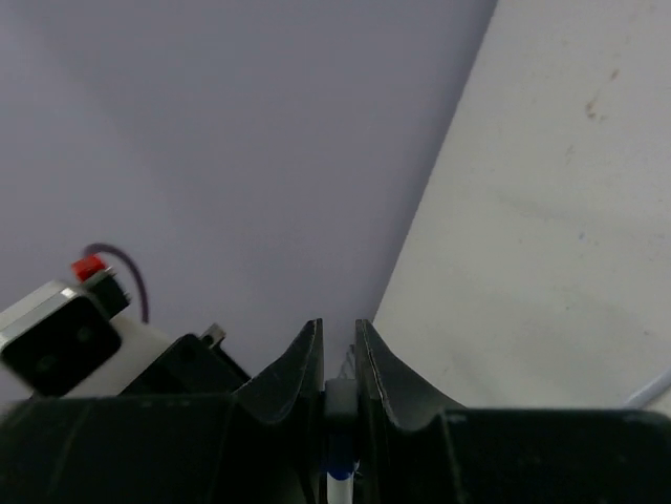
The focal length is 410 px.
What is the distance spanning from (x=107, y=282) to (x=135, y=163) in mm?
495

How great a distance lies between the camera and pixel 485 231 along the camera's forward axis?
0.488 meters

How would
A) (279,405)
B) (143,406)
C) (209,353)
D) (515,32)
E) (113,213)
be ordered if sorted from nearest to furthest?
(143,406)
(279,405)
(209,353)
(515,32)
(113,213)

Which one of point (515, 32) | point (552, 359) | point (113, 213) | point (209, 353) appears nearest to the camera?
point (209, 353)

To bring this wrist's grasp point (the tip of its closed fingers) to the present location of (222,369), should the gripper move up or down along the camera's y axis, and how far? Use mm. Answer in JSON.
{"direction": "down", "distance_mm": 36}

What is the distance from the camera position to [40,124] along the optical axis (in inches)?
23.24

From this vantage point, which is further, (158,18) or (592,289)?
(158,18)

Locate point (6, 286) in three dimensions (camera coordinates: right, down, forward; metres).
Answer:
(-0.536, 0.044, 0.647)

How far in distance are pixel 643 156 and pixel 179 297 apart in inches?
25.86

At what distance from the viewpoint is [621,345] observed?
0.958 ft

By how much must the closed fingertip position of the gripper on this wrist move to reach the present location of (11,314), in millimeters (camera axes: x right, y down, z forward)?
(-142, 6, 26)

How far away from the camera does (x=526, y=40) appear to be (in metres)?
0.514

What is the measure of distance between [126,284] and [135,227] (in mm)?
99

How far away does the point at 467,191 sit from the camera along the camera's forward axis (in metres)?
0.553

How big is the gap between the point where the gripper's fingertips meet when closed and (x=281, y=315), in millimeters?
610

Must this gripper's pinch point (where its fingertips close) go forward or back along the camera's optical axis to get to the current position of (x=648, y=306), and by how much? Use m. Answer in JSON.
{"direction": "forward", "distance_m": 0.131}

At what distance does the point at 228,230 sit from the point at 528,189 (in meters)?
0.461

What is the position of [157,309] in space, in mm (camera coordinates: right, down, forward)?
(-317, 86, 700)

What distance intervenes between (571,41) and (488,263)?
0.820ft

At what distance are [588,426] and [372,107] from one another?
2.244 feet

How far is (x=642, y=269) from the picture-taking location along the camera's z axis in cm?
29.3

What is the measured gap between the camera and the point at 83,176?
620 millimetres

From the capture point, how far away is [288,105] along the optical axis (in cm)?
64.2

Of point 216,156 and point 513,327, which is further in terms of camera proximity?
point 216,156

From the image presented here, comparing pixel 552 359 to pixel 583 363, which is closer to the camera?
pixel 583 363

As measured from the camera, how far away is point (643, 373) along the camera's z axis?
10.69 inches

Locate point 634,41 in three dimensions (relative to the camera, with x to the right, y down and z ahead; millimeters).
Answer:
(252, -187, 352)
